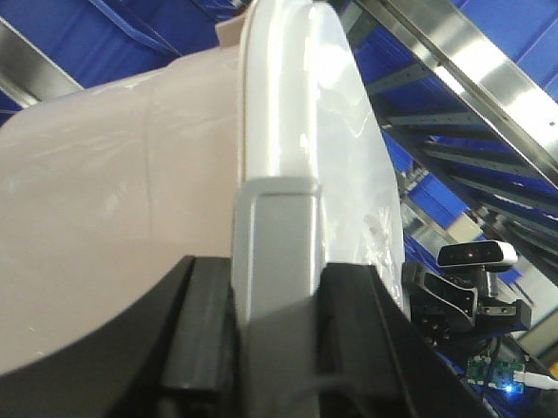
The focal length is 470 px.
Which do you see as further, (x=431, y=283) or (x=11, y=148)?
(x=431, y=283)

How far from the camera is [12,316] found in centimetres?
17.4

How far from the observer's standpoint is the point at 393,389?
71 millimetres

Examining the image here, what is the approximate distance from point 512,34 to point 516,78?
10.0cm

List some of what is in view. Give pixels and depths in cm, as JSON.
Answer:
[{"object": "large pinkish-white plastic tub", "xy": [100, 226], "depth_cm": 16.2}, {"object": "grey clip", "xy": [275, 226], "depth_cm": 9.5}]

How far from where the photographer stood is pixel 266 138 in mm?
108

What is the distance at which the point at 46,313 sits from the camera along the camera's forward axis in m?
0.170

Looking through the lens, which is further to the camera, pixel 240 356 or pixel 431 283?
pixel 431 283

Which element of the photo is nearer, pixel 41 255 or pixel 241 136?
pixel 241 136

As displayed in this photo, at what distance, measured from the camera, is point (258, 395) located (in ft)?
0.301

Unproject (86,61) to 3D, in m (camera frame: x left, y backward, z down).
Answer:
(0.368, -0.883, -0.282)

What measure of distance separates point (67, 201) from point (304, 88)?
103mm

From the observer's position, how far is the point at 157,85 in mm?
162

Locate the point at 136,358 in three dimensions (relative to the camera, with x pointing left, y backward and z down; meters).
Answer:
(0.021, -0.069, 0.022)

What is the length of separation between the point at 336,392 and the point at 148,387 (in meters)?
0.030

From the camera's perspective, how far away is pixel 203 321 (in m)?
0.085

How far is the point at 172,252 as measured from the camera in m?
0.147

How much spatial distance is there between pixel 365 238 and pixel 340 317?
0.413 feet
